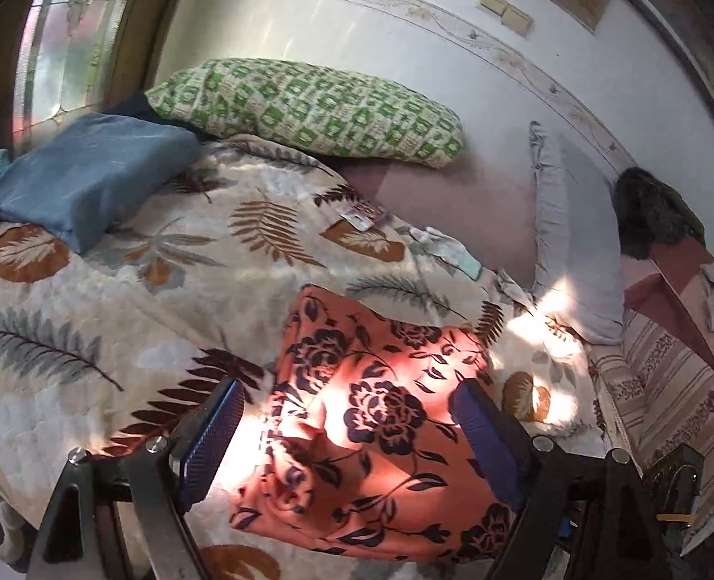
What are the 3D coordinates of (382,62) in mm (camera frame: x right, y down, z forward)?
(83, -685, 729)

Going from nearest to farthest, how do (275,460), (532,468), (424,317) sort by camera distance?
(532,468), (275,460), (424,317)

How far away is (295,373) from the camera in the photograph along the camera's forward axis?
22.7 centimetres

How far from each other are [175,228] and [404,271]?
36.1 centimetres

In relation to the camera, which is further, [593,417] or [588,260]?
[588,260]

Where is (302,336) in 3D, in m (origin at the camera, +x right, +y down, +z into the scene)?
(-0.046, 0.038, 0.250)

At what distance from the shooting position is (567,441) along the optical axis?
1.247ft

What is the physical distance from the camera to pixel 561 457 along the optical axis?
0.064 metres

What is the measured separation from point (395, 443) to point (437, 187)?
1.845 feet

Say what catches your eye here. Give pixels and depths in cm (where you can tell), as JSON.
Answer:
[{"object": "blue pillow", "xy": [84, 177]}, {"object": "leaf-patterned quilt", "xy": [99, 306], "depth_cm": 21.2}, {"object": "green-patterned pillow", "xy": [308, 107], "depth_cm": 49.8}, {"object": "striped cloth", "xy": [671, 395]}, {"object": "grey pillow", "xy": [572, 236], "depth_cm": 57.3}]

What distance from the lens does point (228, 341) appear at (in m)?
0.268

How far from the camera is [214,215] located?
391 mm

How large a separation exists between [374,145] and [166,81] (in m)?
0.448

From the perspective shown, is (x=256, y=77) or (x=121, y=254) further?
(x=256, y=77)

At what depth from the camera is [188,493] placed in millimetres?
60

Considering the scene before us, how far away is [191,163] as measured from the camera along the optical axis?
44.2 centimetres

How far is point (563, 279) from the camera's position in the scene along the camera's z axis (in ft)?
1.834

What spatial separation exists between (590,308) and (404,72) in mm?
822
